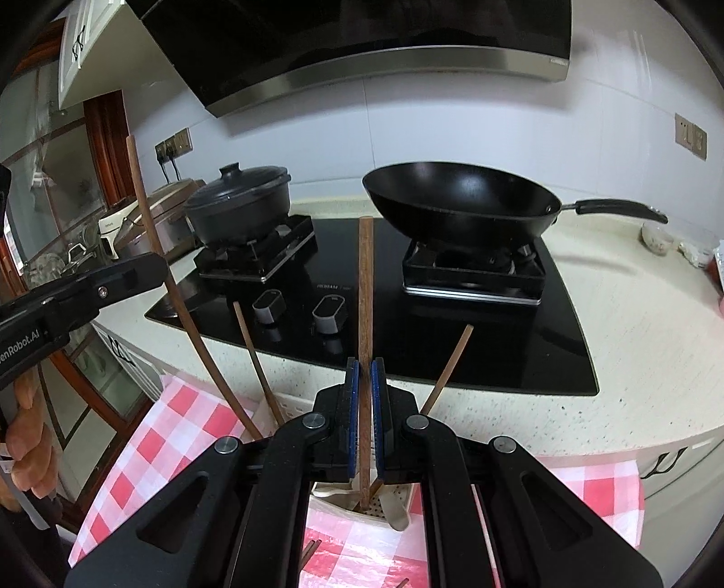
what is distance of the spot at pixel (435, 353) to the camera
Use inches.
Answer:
~12.4 inches.
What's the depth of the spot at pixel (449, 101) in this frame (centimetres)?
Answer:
~51.1 centimetres.
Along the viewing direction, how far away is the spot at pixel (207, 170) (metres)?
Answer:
~0.827 metres.
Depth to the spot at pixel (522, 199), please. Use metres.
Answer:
~0.411 metres.
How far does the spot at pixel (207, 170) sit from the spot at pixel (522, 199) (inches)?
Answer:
~39.0 inches.
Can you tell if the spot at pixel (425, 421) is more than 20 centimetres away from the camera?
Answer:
No.
